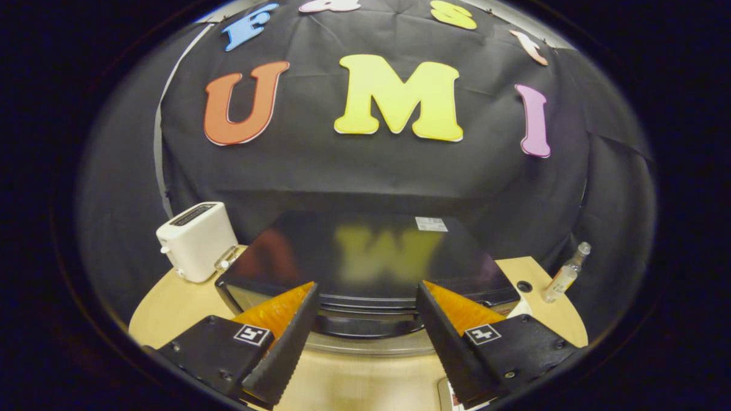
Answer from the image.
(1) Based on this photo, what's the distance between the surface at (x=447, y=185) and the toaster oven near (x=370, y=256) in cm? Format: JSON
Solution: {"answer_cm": 38.3}
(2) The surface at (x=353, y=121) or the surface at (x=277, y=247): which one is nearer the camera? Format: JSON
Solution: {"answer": "surface at (x=277, y=247)"}
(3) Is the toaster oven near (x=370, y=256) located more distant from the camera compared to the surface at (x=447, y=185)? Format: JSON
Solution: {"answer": false}
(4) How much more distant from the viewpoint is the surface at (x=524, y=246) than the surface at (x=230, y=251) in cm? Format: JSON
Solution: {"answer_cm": 22.8}
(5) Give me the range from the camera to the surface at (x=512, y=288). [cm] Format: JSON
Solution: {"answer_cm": 14.8}
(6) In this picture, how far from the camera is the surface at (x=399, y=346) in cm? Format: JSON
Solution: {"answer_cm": 20.4}
